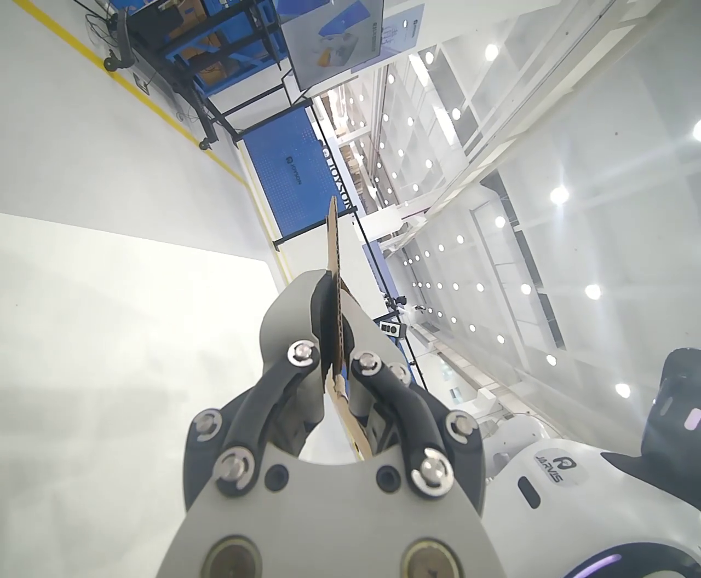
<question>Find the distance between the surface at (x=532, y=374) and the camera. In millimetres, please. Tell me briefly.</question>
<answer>Measured from the camera, the surface at (x=532, y=374) is 5054 millimetres away.</answer>
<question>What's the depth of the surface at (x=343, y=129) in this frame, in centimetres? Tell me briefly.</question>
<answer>The surface at (x=343, y=129) has a depth from the camera of 591 centimetres.</answer>
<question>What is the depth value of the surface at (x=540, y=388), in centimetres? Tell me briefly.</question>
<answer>Seen from the camera, the surface at (x=540, y=388) lies at a depth of 479 centimetres.</answer>
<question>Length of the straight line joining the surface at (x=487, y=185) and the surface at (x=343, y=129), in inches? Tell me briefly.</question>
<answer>As the crow flies, the surface at (x=487, y=185) to the surface at (x=343, y=129) is 135 inches.</answer>
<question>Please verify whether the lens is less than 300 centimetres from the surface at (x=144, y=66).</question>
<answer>Yes.</answer>
